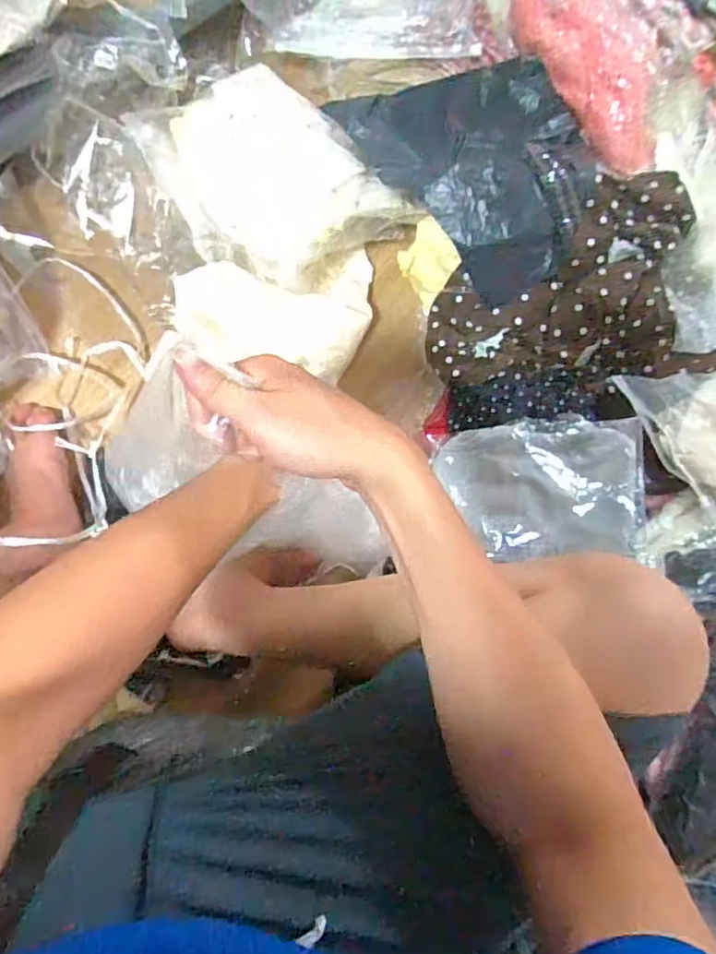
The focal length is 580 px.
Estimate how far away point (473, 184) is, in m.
0.62
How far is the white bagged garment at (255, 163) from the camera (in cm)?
67.3
